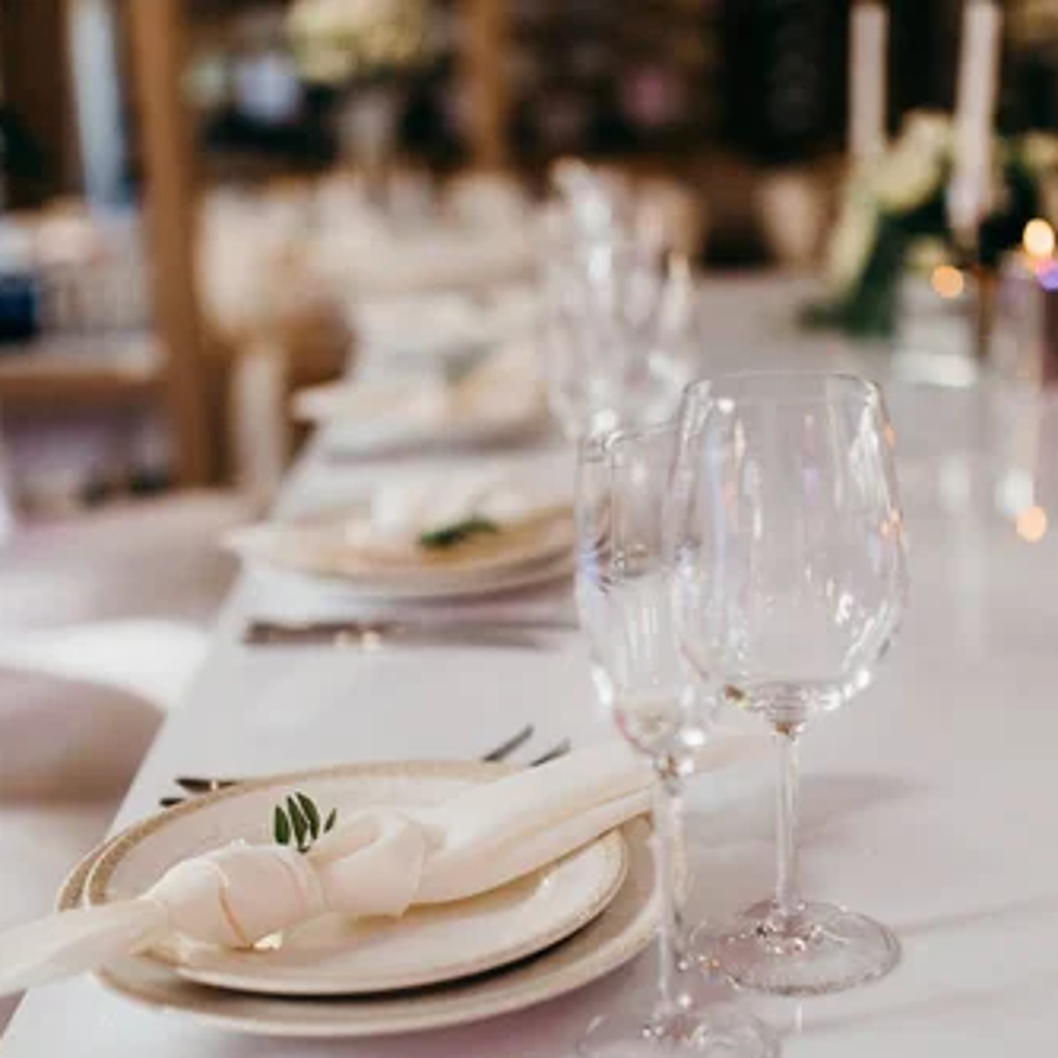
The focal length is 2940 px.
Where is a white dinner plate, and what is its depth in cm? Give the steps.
Position in the image: (419, 1002)
Edges: (109, 989), (647, 939)
Apparent size = √((647 − 109)² + (989 − 939)²) = 540 px
True size ≈ 20.1 cm
Depth = focal length × true size ÷ apparent size = 2940 × 20.1 ÷ 540 = 109.4 cm
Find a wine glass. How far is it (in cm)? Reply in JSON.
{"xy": [673, 745], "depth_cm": 106.2}
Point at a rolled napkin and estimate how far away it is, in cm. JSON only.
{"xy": [327, 872], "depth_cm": 112.9}
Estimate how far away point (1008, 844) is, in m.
1.259
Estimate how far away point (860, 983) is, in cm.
112.7
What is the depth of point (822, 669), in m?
1.173
